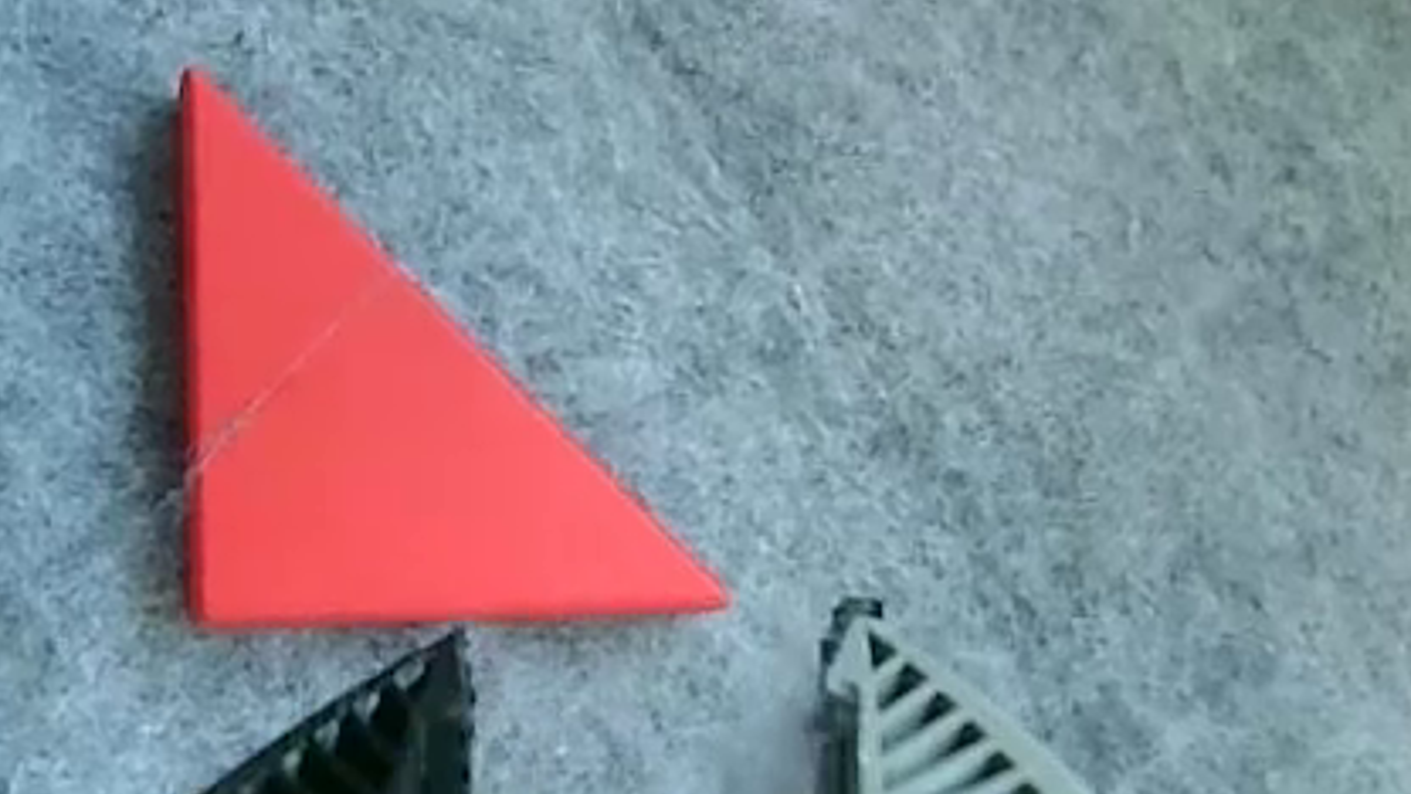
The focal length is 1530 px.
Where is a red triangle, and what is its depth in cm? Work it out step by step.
Position in the image: (371, 408)
Opposite edges: (190, 610), (466, 329)
Size in the image = sqrt((466 - 190)^2 + (610 - 329)^2) = 394 px
Physical size ≈ 4.9 cm
Depth = focal length * physical size / size in the image = 1530 * 4.9 / 394 = 19.0 cm
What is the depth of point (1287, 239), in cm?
26.3
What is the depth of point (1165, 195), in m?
0.26
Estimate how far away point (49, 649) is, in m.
0.18
